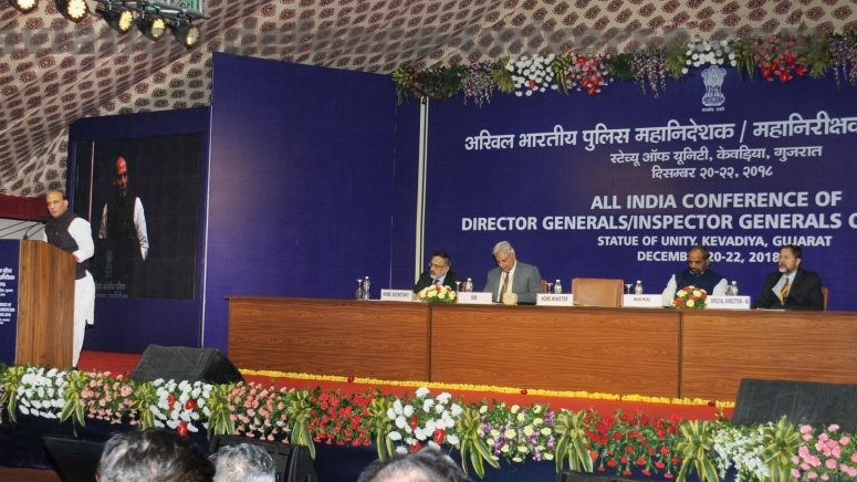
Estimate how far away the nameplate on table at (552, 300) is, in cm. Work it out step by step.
Edges: (536, 299), (573, 300)
Real size: about 28.5 cm
Size in the image = sqrt((573 - 536)^2 + (300 - 299)^2) = 37 px
Focal length: about 1010 px
Depth = focal length * real size / size in the image = 1010 * 28.5 / 37 = 778.0 cm
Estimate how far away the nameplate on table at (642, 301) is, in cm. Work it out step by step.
Edges: (622, 301), (662, 301)
Real size: about 29.7 cm
Size in the image = 662 - 622 = 40 px
Depth = focal length * real size / size in the image = 1010 * 29.7 / 40 = 749.9 cm
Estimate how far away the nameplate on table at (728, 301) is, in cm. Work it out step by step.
Edges: (706, 302), (750, 302)
Real size: about 31.1 cm
Size in the image = 750 - 706 = 44 px
Depth = focal length * real size / size in the image = 1010 * 31.1 / 44 = 713.9 cm
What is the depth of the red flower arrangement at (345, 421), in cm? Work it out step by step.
Edges: (310, 417), (370, 417)
Real size: about 31.1 cm
Size in the image = 370 - 310 = 60 px
Depth = focal length * real size / size in the image = 1010 * 31.1 / 60 = 523.5 cm
